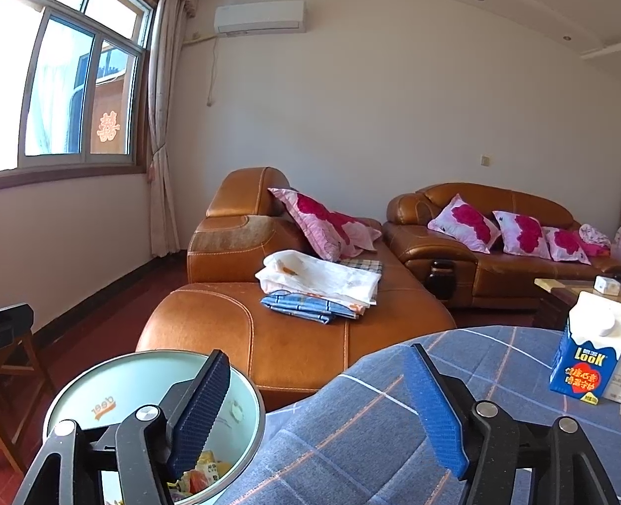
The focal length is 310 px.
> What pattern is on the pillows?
The pillows have dark pink floral-looking patches on a lighter pink background.
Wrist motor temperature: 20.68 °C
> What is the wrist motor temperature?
The wrist motor temperature is 20.68 °C.
> What's the front-to-back distance from point [422, 487] to point [541, 383], relative to the camera? I need it in millimetres. Tell me briefly.
About 96 mm further away.
> I need to know: is point [274, 93] nearer the camera than point [158, 342] is? Answer yes or no.
no
> Depth order question: does the basin at [118, 394] come after the cloth at [367, 468] going away from the camera? Answer yes or no.
yes
> what depth is point [364, 59] at
I need it in millimetres. Tell me briefly.
Around 2347 mm.
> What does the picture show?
A living room with brown leather sofas, pink pillows, a blue checked cloth and a pale round container, seen between two black grippers.
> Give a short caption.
Grippers in a living room with leather sofas
